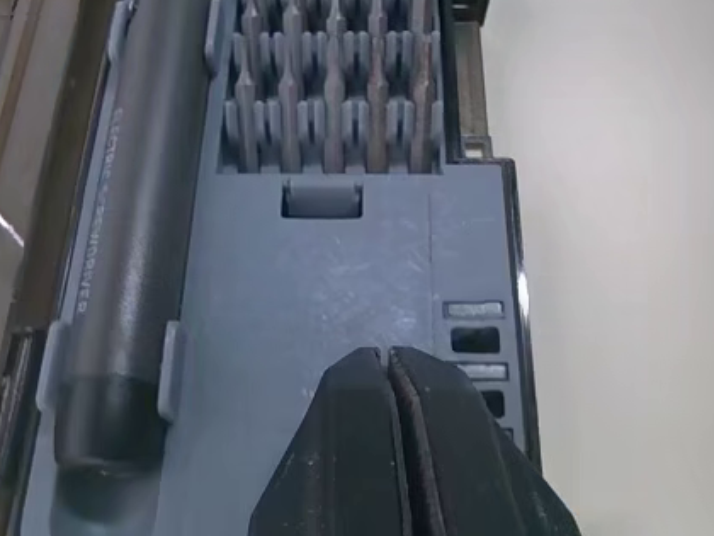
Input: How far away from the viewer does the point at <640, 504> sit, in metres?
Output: 0.111 m
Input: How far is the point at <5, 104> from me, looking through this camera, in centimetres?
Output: 14.3 cm
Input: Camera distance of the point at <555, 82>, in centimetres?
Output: 15.0 cm
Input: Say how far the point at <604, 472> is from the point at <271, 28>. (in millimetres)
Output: 109 mm
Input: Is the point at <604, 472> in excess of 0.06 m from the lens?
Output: yes
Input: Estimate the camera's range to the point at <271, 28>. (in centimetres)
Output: 14.5 cm
